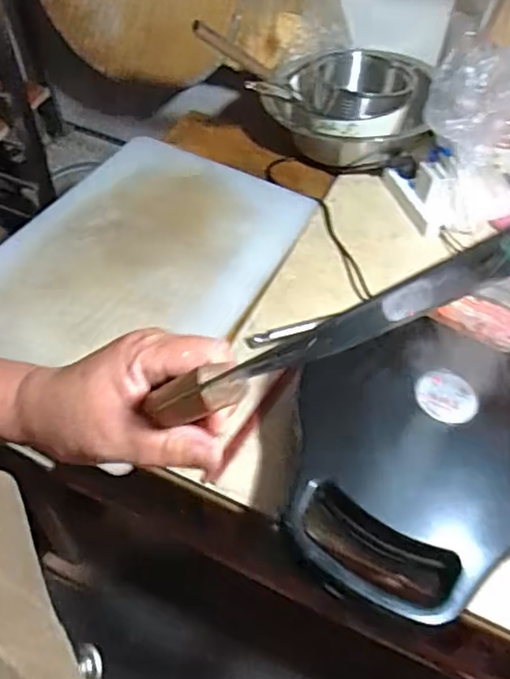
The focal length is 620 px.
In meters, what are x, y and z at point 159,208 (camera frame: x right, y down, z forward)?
(-0.143, -0.205, 0.937)

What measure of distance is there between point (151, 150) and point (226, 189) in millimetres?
161

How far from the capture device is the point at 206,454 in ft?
1.046

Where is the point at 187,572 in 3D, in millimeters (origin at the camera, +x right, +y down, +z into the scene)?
(-133, 467, 1322)

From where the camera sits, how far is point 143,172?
38.54 inches

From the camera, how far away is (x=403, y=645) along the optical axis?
31.15 inches

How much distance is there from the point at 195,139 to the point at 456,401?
2.288 ft

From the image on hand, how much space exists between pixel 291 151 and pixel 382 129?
6.41 inches

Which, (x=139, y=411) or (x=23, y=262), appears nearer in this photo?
(x=139, y=411)

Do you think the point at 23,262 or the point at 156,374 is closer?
the point at 156,374

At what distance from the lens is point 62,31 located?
1.222m

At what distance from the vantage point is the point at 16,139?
1282 mm

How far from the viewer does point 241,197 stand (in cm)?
97.2

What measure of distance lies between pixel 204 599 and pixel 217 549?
0.542 m

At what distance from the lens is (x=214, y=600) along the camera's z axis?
1300 millimetres

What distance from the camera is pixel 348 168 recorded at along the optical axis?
988mm

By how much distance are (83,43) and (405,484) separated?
1113 mm

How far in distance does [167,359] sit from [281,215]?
0.651 m

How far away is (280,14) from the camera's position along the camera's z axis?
1.058 meters

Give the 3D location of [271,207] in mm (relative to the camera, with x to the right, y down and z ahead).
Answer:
(28, -213, 954)
